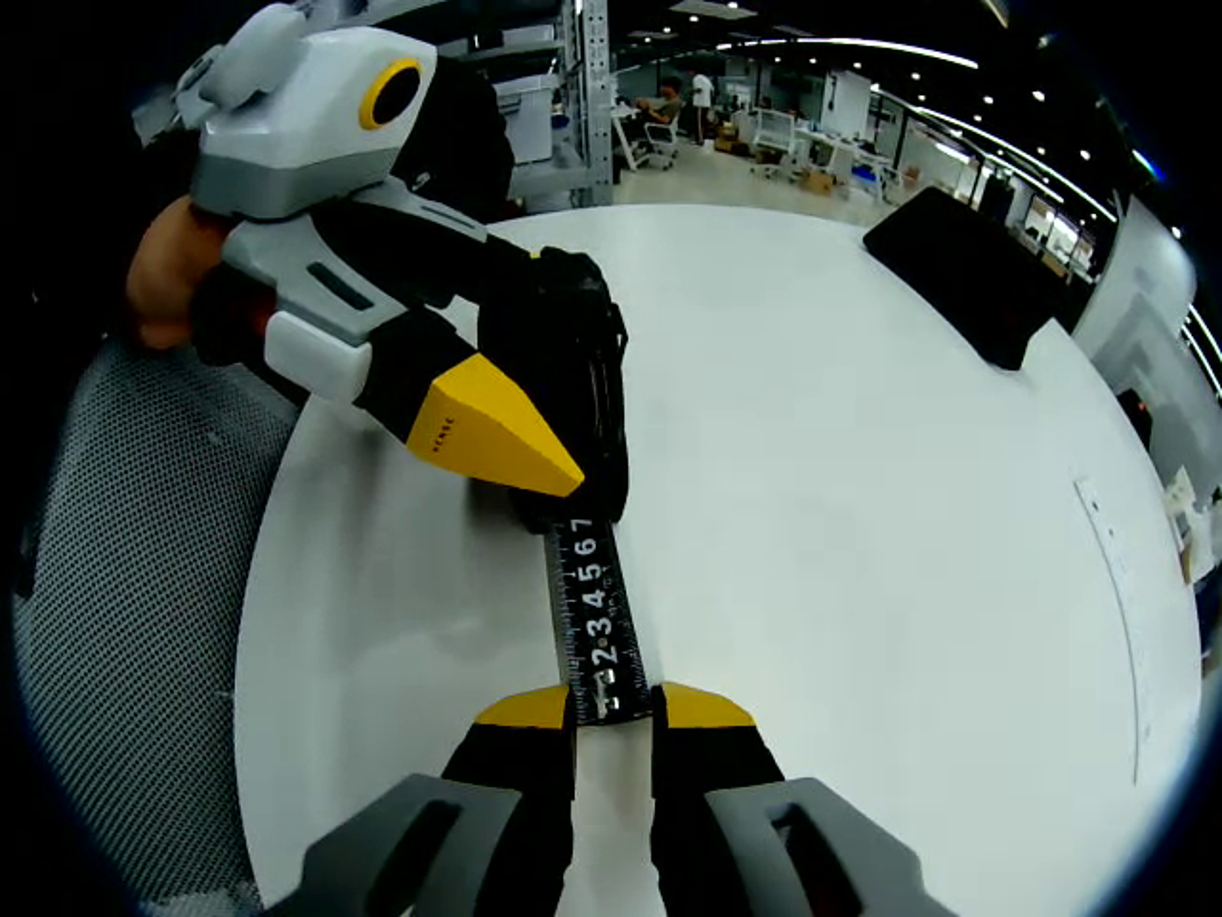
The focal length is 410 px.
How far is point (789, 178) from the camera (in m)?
2.941
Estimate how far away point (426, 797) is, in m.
0.047
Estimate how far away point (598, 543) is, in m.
0.150
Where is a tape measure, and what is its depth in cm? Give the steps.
Position in the image: (592, 616)
Edges: (557, 629), (629, 612)
Size in the image = sqrt((629 - 557)^2 + (629 - 612)^2) = 74 px
Physical size: about 2.5 cm
Distance = focal length * physical size / size in the image = 410 * 2.5 / 74 = 13.9 cm
